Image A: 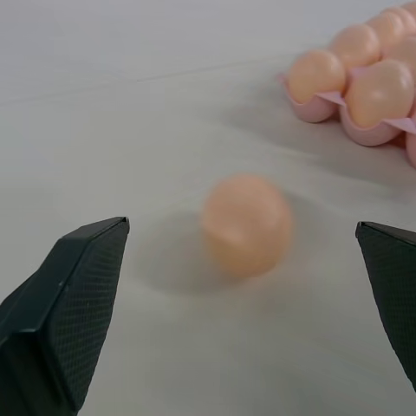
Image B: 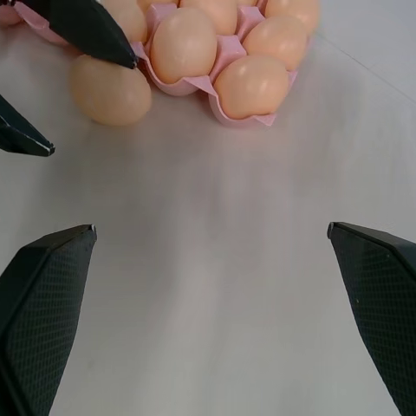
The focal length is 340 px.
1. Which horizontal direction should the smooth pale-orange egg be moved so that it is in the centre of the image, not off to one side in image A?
left
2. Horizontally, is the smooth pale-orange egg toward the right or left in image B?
left
